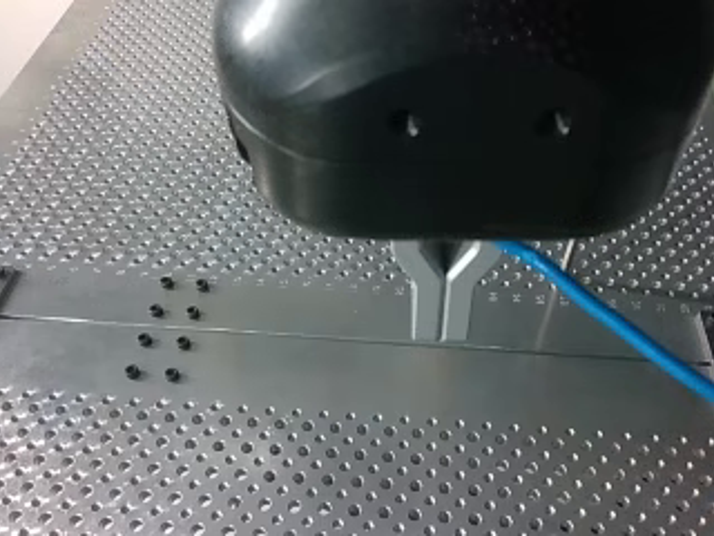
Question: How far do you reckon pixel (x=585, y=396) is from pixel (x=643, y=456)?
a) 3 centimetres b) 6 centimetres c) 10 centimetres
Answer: b

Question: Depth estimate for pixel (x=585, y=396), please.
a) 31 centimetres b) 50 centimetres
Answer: b

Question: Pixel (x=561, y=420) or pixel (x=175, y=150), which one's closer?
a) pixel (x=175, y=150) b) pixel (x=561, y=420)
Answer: b

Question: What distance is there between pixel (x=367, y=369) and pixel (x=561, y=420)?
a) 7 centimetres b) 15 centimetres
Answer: b

